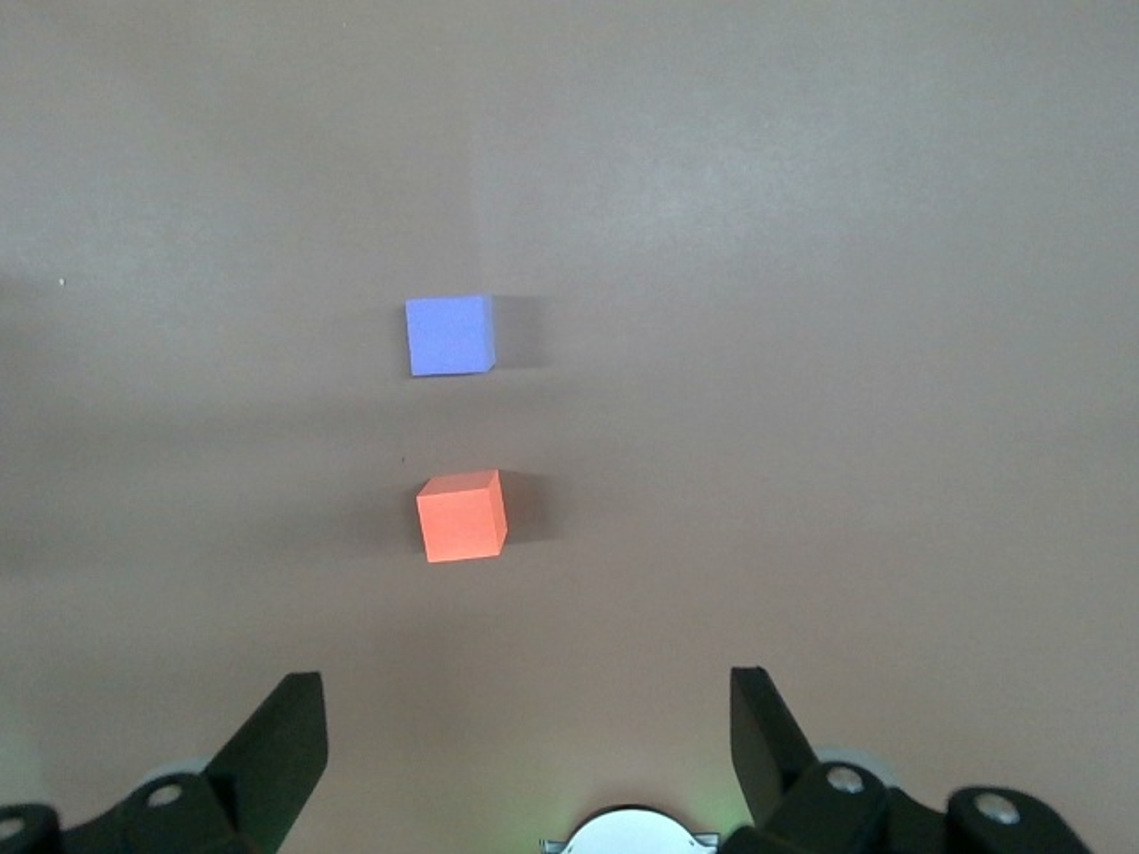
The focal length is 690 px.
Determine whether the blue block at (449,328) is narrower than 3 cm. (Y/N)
N

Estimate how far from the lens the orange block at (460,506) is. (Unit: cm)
57.3

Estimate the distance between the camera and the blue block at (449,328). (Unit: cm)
54.3

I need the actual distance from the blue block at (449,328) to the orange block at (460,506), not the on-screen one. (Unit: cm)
14.7

